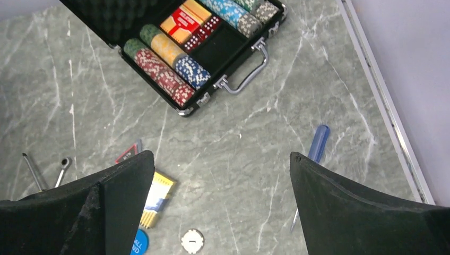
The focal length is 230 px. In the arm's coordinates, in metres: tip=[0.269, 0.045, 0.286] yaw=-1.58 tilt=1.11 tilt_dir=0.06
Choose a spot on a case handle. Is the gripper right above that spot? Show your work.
Case handle: pixel (250, 78)
Where the gripper would land: (247, 173)
Gap right in the image ≈ 0.008 m
Gap up in the image ≈ 0.182 m
Image right, in the arm's axes = (cos(yaw), sin(yaw)) = (cos(-1.58), sin(-1.58)) = (-0.009, -1.000)
Image up, in the arm's axes = (-sin(yaw), cos(yaw)) = (1.000, -0.009)
Move = gap right × image right + gap up × image up = 0.008 × (-0.009, -1.000) + 0.182 × (1.000, -0.009) = (0.182, -0.010) m
Target = tip + move = (0.269, 0.045) + (0.182, -0.010) = (0.451, 0.035) m
Length of the move = √(0.182² + (-0.010)²) = 0.182 m
Lined up (within 0.02 m)? 0.182 ≥ 0.02, so no
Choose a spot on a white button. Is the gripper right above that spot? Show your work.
White button: pixel (192, 240)
Where the gripper would land: (247, 173)
Gap right in the image ≈ -0.098 m
Gap up in the image ≈ -0.117 m
Image right, in the arm's axes = (cos(yaw), sin(yaw)) = (cos(-1.58), sin(-1.58)) = (-0.009, -1.000)
Image up, in the arm's axes = (-sin(yaw), cos(yaw)) = (1.000, -0.009)
Move = gap right × image right + gap up × image up = -0.098 × (-0.009, -1.000) + (-0.117) × (1.000, -0.009) = (-0.116, 0.099) m
Target = tip + move = (0.269, 0.045) + (-0.116, 0.099) = (0.153, 0.144) m
Length of the move = √((-0.116)² + 0.099²) = 0.153 m
Lined up (within 0.02 m)? 0.153 ≥ 0.02, so no
